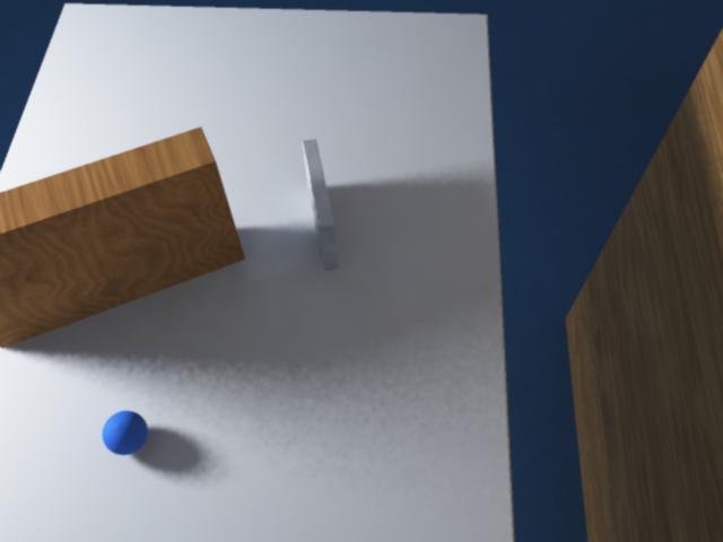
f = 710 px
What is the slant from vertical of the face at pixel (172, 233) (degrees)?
0 deg.

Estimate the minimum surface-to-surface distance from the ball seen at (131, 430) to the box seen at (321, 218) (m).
0.231 m.

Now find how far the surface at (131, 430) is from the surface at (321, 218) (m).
0.259 m.

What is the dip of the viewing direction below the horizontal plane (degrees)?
60 deg.

